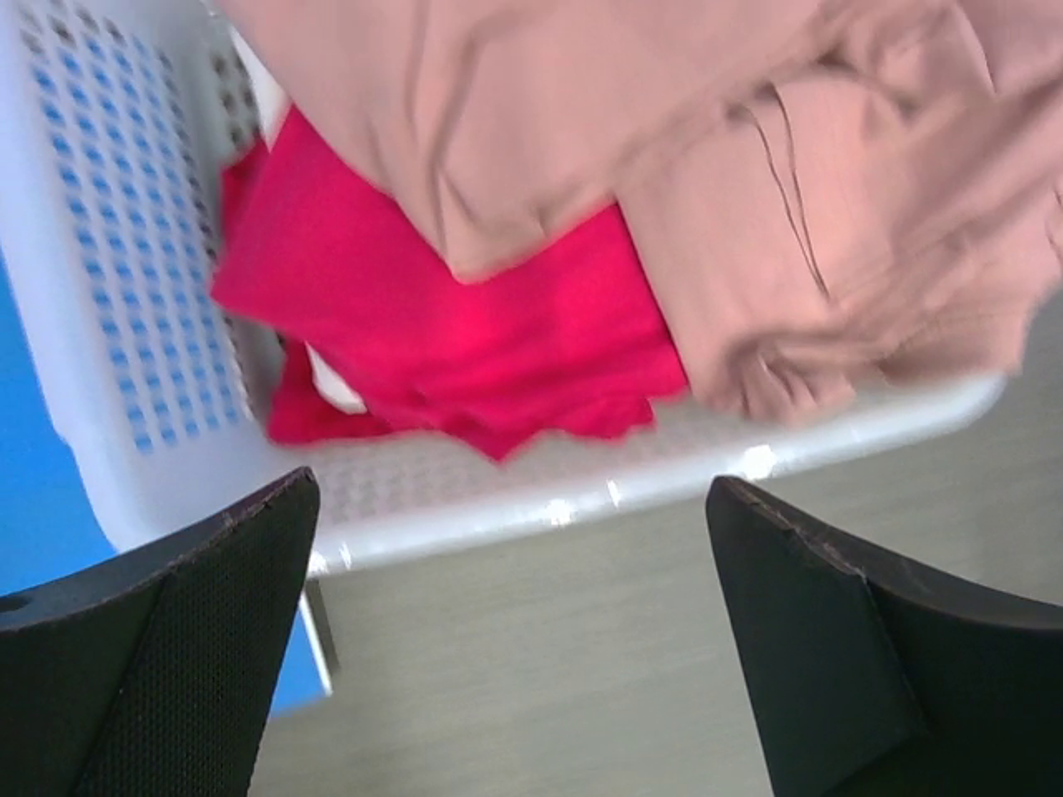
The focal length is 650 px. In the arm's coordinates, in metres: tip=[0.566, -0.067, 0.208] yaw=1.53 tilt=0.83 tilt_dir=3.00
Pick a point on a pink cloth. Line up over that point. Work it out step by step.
Pink cloth: pixel (558, 344)
Spot straight below the gripper: (488, 430)
Gap right in the image ≈ 0.028 m
Gap up in the image ≈ 0.035 m
Image right, in the arm's axes = (cos(yaw), sin(yaw)) = (cos(1.53), sin(1.53)) = (0.041, 0.999)
Image up, in the arm's axes = (-sin(yaw), cos(yaw)) = (-0.999, 0.041)
Move = gap right × image right + gap up × image up = 0.028 × (0.041, 0.999) + 0.035 × (-0.999, 0.041) = (-0.034, 0.029) m
Target = tip + move = (0.566, -0.067) + (-0.034, 0.029) = (0.532, -0.038) m
Length of the move = √((-0.034)² + 0.029²) = 0.045 m
Lined up already (within 0.02 m)? 0.045 ≥ 0.02, so no
